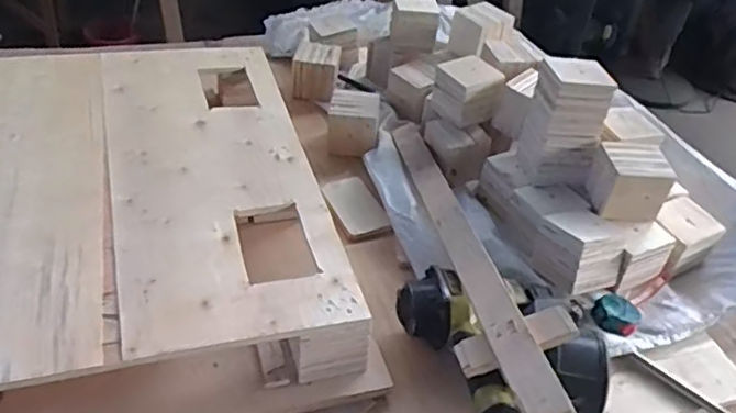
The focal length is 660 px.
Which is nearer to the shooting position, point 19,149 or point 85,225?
point 85,225

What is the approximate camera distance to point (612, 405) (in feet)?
2.860

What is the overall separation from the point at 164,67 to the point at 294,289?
22.79 inches

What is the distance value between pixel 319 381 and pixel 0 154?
22.55 inches

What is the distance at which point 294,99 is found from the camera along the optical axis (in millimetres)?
1387

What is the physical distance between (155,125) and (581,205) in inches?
27.55

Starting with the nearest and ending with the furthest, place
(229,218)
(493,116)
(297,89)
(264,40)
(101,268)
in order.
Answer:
(101,268), (229,218), (493,116), (297,89), (264,40)

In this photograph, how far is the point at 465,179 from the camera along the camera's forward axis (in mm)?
1192

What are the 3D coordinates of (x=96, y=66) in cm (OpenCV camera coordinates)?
(-46.5, -24.0, 112.3)

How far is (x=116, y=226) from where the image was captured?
864 millimetres

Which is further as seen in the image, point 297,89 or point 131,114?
point 297,89

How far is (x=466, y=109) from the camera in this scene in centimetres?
118.0

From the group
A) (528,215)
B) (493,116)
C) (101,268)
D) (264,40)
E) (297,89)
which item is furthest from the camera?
(264,40)

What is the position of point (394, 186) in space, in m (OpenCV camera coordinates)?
(0.045, -0.034, 1.102)

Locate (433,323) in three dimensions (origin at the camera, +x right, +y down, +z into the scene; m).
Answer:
(0.086, 0.155, 0.867)

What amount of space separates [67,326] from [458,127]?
74.9cm

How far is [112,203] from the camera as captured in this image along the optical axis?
903 mm

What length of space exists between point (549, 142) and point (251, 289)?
0.522m

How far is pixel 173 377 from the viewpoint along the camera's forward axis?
0.802m

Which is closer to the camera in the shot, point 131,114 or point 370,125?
point 131,114

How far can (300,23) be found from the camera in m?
1.531

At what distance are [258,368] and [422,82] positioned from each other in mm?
730

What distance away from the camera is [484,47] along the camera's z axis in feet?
4.269
